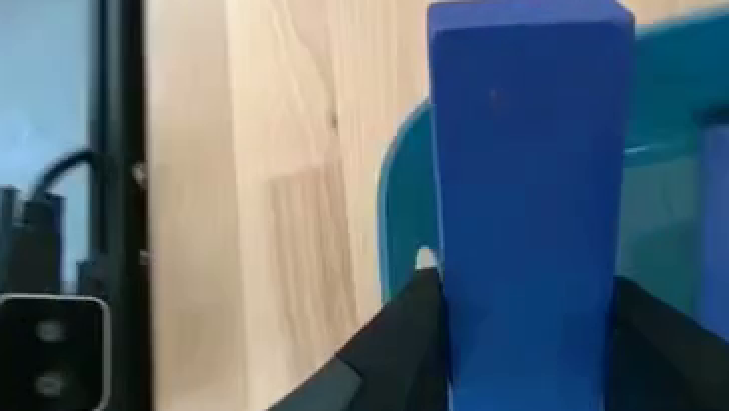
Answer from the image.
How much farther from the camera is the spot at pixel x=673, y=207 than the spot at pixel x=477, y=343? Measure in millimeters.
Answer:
Something like 80 mm.
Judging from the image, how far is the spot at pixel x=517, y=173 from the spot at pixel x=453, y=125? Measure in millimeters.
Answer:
Looks like 10 mm.
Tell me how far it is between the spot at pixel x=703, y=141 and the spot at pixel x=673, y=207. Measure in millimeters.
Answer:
Approximately 20 mm.
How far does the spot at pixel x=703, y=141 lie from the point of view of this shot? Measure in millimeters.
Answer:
I'd say 164 mm.
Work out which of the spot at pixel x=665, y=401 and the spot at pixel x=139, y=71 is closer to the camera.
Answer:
The spot at pixel x=665, y=401 is nearer.
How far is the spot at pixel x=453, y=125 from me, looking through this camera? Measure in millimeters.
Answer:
About 78 mm from the camera.
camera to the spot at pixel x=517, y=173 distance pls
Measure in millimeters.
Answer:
Maybe 80 mm.
